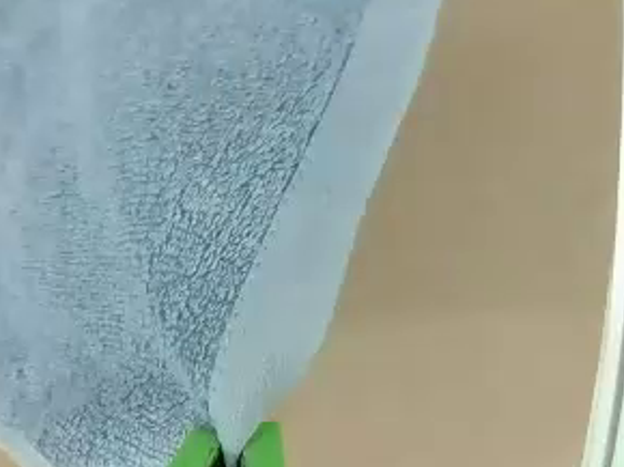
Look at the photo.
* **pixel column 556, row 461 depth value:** 13 inches
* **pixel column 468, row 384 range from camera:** 13 inches
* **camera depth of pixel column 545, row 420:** 13 inches
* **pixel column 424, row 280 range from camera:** 12 inches
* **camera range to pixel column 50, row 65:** 11 inches
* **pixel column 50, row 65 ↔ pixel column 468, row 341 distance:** 8 inches
